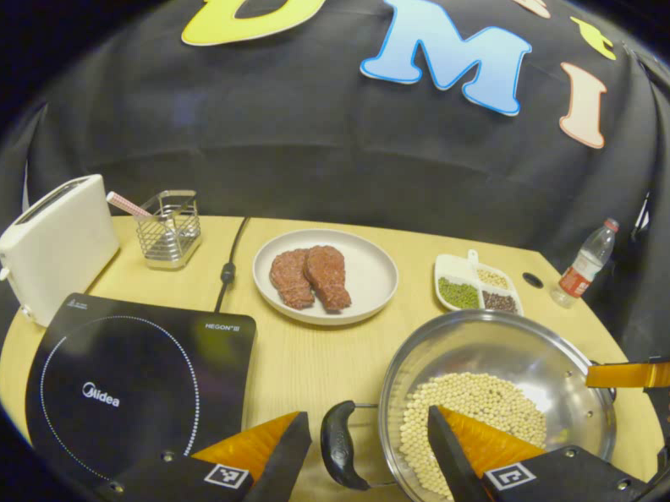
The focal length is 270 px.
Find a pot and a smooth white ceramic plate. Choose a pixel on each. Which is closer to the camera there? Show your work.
Pot: at (492, 342), depth ≈ 29.4 cm
Smooth white ceramic plate: at (372, 277), depth ≈ 41.6 cm
Comparison: 29.4 < 41.6
Answer: pot
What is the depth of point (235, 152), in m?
0.423
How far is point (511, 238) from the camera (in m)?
0.680
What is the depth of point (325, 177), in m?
0.502
